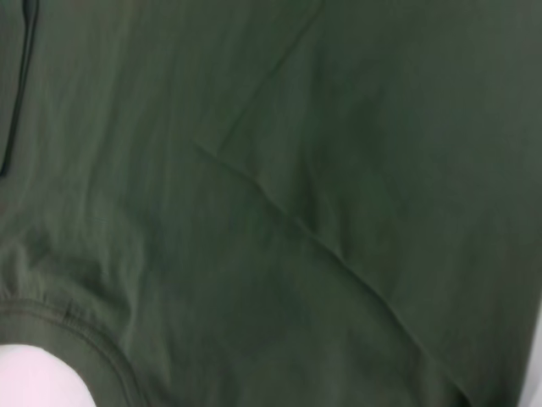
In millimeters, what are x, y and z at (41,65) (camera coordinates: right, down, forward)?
(-163, -97, 362)

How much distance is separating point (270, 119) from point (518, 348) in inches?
5.86

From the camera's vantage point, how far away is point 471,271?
0.201m

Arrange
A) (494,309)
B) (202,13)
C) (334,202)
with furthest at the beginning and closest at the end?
(202,13) → (334,202) → (494,309)

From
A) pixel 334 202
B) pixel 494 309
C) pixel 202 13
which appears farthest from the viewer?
pixel 202 13

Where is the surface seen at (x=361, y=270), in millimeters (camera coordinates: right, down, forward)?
(37, 29, 221)

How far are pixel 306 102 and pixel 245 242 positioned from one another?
7.5 cm

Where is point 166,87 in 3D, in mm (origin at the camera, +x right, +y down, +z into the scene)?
(-63, -68, 299)

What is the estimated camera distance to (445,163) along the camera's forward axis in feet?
0.698

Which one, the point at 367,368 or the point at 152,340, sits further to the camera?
the point at 152,340

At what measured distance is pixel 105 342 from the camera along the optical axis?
0.284 metres

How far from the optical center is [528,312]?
19.0cm

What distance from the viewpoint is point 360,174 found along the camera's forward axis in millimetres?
229

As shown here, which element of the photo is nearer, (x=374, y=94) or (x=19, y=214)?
(x=374, y=94)

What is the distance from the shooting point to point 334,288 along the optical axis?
0.742 feet

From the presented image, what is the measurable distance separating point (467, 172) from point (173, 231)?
0.498 feet

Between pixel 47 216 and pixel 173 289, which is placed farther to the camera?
pixel 47 216

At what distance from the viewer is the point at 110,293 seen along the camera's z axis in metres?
0.288

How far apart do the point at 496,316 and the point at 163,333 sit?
0.525 ft

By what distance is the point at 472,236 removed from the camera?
0.203m

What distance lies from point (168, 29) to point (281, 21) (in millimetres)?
79

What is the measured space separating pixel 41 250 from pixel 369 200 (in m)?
0.212

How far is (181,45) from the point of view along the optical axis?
0.298m
